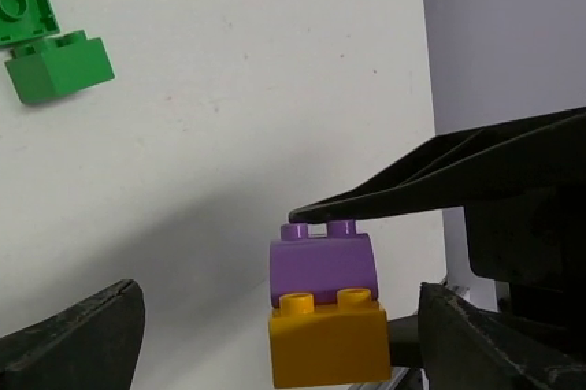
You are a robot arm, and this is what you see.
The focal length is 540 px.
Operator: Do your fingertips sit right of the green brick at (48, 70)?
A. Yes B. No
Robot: A.
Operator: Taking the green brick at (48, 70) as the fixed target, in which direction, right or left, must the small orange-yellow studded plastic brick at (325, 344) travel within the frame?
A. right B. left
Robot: B.
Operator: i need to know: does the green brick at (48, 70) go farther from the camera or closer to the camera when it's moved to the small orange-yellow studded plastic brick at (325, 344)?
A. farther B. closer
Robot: B.
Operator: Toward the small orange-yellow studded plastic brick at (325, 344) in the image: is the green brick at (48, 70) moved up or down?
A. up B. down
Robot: B.
